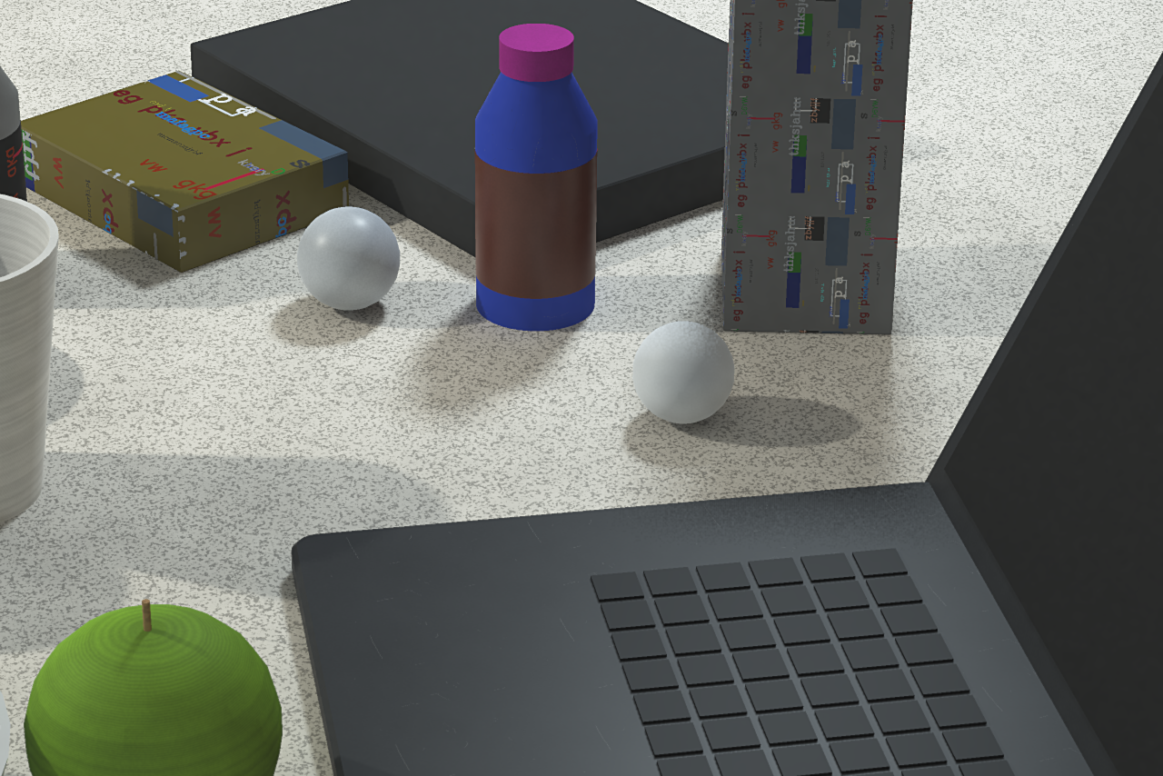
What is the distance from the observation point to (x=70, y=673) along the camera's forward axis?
970 millimetres

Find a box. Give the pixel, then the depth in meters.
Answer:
(183, 169), 1.381 meters

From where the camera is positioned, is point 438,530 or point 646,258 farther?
point 646,258

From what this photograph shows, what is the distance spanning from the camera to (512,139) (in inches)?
50.29

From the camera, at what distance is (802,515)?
1163mm

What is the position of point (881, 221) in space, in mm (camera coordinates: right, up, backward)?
(121, 67, -1291)

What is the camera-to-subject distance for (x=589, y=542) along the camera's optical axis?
3.756 feet

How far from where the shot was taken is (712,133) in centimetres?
143.0

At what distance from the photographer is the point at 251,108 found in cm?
144.0

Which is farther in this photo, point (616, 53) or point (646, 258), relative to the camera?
point (616, 53)

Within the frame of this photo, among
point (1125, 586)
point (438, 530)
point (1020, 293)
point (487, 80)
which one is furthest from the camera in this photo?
point (487, 80)

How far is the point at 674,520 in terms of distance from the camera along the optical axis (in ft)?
3.804

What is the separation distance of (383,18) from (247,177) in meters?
0.200

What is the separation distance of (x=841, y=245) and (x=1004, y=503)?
20.1cm

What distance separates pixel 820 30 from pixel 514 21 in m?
0.321

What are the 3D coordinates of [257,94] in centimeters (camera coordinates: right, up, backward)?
(-15.0, 13.6, -148.1)

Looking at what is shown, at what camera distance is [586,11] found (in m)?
1.558

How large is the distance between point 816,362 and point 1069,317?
187 mm
